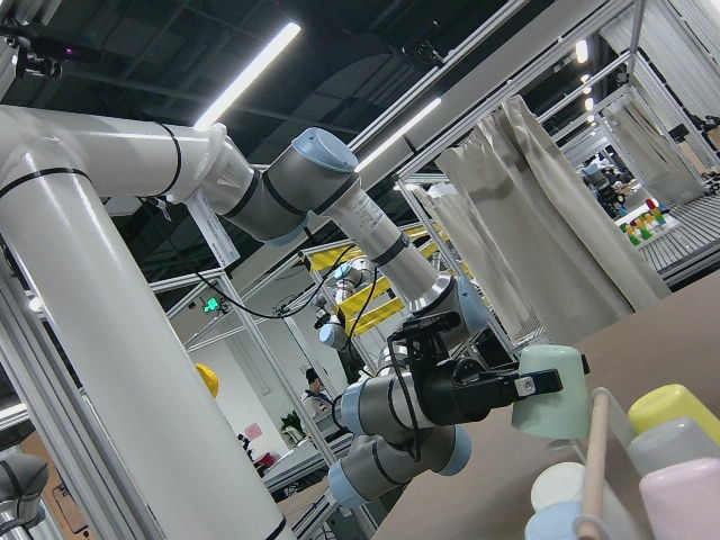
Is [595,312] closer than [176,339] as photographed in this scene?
No

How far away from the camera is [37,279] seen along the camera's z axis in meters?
0.604

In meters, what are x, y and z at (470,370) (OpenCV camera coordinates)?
(0.127, 0.119, 0.602)

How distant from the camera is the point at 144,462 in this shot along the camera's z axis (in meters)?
0.585

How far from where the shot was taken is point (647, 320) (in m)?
1.342

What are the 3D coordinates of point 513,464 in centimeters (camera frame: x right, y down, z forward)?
(28.9, 37.2, 98.8)

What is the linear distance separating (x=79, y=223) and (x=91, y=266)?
0.189 ft

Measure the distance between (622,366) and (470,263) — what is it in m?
1.473

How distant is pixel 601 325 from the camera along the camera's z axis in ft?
6.736

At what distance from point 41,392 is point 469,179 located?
72.43 inches

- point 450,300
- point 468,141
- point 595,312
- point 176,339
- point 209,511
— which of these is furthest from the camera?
point 468,141

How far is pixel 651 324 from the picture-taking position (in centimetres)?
129.0

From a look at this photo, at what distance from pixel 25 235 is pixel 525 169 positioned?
185.2 cm

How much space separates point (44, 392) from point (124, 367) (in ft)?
0.653

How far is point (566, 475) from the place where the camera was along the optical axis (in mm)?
442

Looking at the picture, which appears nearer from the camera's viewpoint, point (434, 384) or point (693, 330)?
point (434, 384)

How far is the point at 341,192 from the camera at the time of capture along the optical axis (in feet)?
3.231

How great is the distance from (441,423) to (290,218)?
0.543 m

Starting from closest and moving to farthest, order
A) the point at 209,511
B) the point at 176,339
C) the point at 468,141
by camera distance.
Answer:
the point at 209,511 < the point at 176,339 < the point at 468,141

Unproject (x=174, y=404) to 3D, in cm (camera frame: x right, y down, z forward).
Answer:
(-21.7, 15.9, 60.6)

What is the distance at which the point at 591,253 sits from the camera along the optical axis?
200.9 cm

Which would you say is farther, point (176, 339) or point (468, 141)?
point (468, 141)

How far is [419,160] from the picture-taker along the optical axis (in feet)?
7.508
